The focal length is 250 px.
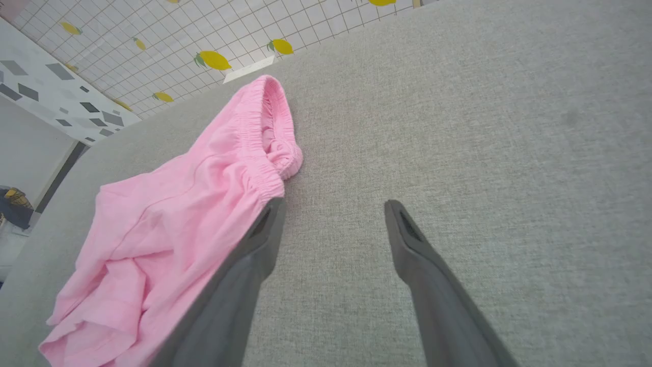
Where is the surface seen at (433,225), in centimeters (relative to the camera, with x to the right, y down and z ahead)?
(6.5, 2.6, 15.3)

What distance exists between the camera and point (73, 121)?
1.206 metres

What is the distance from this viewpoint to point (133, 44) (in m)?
0.837

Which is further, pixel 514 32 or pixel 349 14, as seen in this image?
pixel 349 14

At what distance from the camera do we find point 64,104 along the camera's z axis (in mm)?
1101

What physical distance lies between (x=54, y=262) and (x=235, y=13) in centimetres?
74.5

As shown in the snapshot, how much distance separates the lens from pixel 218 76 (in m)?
0.933

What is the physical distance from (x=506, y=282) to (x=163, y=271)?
23.2 cm

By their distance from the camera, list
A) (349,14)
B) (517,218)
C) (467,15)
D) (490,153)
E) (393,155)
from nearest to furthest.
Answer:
(517,218), (490,153), (393,155), (467,15), (349,14)

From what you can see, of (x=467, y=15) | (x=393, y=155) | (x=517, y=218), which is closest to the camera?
(x=517, y=218)

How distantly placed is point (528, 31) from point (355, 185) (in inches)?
7.59

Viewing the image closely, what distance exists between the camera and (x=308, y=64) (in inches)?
12.26

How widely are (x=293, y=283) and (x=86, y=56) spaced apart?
1230 millimetres

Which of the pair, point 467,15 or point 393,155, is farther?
point 467,15

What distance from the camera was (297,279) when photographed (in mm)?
172

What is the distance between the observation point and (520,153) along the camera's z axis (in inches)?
6.05

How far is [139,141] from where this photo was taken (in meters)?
0.404

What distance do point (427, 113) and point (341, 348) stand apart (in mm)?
172

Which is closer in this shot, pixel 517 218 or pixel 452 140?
pixel 517 218

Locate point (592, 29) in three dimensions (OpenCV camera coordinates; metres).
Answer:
(0.200, -0.116, 0.180)

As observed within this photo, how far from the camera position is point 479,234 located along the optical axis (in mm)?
142

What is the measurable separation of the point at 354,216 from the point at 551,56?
0.611 feet

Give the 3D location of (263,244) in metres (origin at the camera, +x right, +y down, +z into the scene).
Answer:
(-0.021, 0.020, 0.082)
